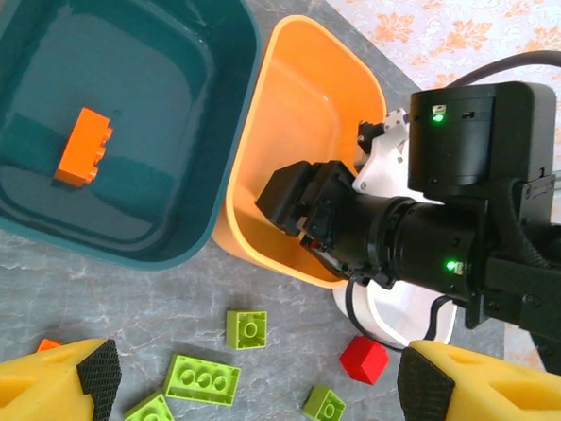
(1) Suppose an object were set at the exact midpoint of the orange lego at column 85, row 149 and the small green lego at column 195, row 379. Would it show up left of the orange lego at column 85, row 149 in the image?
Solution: no
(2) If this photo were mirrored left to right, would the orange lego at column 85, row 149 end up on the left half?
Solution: no
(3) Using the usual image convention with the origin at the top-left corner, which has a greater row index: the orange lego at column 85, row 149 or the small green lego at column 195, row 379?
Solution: the small green lego
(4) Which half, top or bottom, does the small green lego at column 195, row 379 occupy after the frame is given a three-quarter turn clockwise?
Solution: bottom
